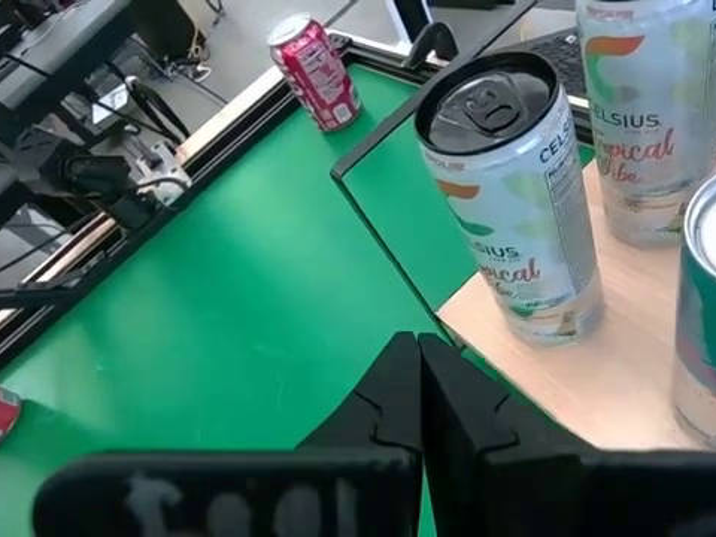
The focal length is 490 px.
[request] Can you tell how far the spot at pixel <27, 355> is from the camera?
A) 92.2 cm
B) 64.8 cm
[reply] B
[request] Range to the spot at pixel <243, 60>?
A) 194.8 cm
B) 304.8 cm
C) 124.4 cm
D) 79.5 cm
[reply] B
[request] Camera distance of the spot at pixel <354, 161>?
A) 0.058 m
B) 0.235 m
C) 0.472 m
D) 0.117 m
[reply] B
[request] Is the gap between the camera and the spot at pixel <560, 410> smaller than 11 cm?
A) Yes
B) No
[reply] B
